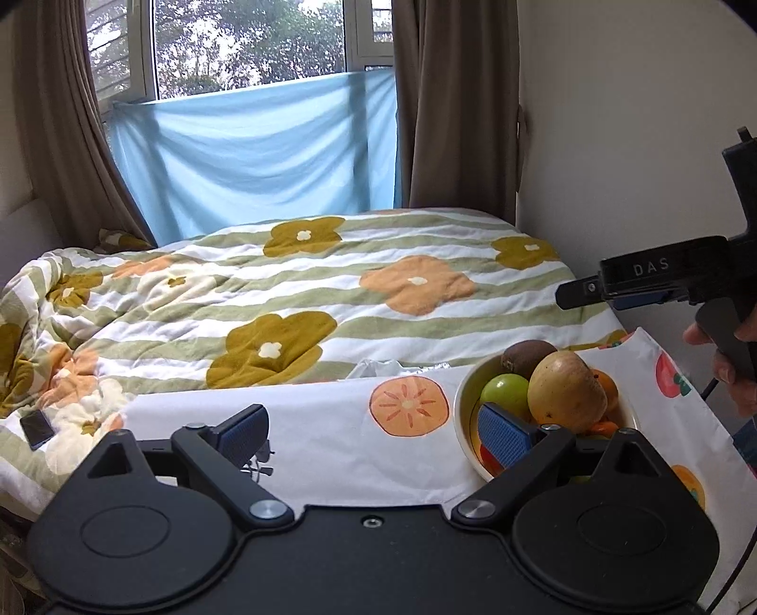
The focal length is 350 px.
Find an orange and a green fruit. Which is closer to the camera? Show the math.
Orange: pixel (408, 406), depth: about 36.8 cm
Green fruit: pixel (508, 389), depth: about 31.4 cm
Depths: 31.4 < 36.8
Answer: green fruit
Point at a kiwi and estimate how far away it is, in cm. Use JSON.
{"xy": [521, 357], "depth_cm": 35.4}
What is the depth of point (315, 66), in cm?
120.9
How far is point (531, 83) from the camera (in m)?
1.059
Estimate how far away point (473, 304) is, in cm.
84.0
